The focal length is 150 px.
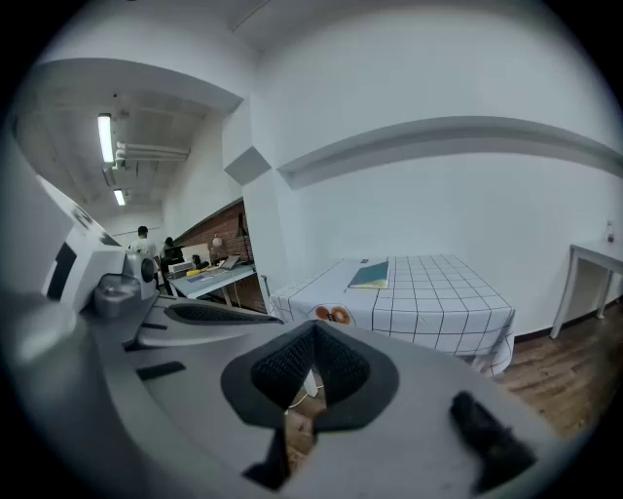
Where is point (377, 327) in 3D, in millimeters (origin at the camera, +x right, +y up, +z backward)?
(181, -226, -367)

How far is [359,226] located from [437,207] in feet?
1.606

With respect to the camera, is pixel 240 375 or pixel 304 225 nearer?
pixel 240 375

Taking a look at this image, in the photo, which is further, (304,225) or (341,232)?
(304,225)

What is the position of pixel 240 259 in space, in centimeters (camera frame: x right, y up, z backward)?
(-89.8, -14.7, -172.0)

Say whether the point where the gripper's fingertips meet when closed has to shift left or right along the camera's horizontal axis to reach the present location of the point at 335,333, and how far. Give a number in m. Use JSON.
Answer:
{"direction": "right", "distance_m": 0.020}

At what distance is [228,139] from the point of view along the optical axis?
969 mm

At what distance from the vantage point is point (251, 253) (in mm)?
1585

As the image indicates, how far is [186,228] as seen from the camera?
241.3 centimetres

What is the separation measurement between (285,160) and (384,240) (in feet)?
2.832

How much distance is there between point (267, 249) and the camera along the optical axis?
3.751 feet

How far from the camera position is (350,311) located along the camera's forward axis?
0.403 meters

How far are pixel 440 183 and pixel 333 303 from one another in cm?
87.4

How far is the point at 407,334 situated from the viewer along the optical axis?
12.80 inches

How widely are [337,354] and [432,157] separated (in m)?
1.051

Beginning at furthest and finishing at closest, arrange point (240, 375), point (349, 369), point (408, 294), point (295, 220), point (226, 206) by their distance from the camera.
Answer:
point (226, 206) → point (295, 220) → point (408, 294) → point (349, 369) → point (240, 375)

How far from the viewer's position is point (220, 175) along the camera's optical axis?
148.4 cm

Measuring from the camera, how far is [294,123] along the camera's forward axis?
84.5cm

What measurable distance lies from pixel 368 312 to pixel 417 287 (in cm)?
21.7

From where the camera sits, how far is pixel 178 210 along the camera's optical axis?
2582 millimetres

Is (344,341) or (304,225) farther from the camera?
(304,225)

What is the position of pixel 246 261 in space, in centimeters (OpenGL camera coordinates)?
(-71.6, -14.9, -150.5)

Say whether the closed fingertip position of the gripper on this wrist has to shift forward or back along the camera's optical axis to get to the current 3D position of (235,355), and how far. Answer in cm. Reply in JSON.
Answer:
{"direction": "back", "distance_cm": 5.6}

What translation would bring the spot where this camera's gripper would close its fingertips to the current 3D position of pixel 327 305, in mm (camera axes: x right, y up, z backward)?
(53, -130, -341)

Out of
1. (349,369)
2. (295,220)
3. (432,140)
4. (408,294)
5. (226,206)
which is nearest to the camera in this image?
(349,369)

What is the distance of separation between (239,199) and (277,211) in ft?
2.232

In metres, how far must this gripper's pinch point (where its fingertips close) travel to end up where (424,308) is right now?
0.383
